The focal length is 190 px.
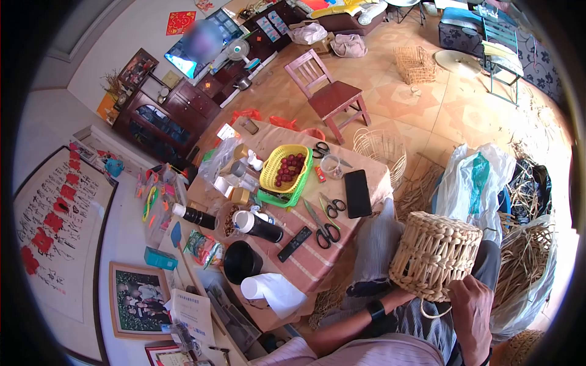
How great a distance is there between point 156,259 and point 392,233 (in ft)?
3.31

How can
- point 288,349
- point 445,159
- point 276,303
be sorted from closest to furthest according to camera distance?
point 288,349 < point 276,303 < point 445,159

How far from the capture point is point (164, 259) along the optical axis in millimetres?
708

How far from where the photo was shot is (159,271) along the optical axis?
82.1 cm

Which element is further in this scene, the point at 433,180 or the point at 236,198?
the point at 433,180

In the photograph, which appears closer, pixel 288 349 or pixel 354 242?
pixel 288 349

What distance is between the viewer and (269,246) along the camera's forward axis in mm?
669

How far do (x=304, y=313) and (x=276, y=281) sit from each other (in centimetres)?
22.6

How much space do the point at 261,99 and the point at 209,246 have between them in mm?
2136

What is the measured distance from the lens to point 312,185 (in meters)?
0.69

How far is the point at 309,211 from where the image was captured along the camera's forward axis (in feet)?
2.14

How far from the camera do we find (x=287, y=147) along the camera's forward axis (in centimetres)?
74.8

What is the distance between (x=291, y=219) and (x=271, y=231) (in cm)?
10.0

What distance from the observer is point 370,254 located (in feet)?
1.49

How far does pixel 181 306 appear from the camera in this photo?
0.55 meters

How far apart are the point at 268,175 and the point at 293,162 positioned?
0.11m

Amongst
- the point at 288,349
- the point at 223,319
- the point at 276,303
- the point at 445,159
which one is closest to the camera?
the point at 288,349

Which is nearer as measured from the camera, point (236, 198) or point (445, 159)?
point (236, 198)

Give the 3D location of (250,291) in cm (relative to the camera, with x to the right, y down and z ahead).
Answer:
(-14.0, 31.1, 48.1)

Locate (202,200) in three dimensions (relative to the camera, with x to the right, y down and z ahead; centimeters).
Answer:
(-57.2, 7.8, 102.3)

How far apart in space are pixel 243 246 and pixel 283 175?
1.078 feet

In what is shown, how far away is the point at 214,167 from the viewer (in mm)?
872

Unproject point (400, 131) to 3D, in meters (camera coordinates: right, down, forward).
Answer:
(0.670, -0.361, 1.042)
